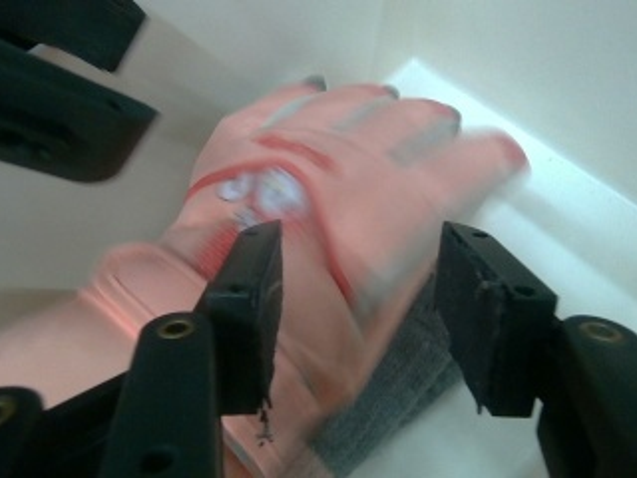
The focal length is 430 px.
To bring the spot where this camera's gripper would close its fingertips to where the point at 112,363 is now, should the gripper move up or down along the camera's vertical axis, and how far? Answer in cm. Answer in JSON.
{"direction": "down", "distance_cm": 2.3}

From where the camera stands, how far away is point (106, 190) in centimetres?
19.4

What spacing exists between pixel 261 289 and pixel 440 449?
160 millimetres

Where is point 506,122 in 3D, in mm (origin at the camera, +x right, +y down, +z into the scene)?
(114, -71, 262)

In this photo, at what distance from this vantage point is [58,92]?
89 millimetres

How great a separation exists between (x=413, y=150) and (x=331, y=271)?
56 mm

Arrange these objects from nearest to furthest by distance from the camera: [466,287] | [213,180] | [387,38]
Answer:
[466,287] < [213,180] < [387,38]

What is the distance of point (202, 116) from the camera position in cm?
20.3

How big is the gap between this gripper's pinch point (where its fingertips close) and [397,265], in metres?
0.028

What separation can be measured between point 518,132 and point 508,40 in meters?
0.056

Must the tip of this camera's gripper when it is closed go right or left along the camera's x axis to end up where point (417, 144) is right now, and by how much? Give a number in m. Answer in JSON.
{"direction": "right", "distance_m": 0.027}

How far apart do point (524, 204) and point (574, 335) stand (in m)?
0.193

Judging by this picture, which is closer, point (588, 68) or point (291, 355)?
point (291, 355)

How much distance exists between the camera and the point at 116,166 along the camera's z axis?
0.107m

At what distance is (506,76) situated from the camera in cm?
24.1

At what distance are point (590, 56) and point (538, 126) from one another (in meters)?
0.055

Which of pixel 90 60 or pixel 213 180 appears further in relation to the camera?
pixel 213 180

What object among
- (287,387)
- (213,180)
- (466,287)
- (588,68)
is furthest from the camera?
(588,68)

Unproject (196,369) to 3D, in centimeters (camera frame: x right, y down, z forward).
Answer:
(-1.7, 1.9, 6.1)

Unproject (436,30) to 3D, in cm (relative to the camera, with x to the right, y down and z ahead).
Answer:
(7.0, -12.4, 25.6)

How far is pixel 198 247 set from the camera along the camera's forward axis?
0.135 metres

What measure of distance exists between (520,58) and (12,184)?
242 millimetres

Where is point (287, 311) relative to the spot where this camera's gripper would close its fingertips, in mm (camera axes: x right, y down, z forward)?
(-17, 14, 8)

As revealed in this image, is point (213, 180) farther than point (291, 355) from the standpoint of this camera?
Yes

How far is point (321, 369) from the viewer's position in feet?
0.409

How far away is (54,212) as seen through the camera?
0.182 meters

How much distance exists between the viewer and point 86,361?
0.338 feet
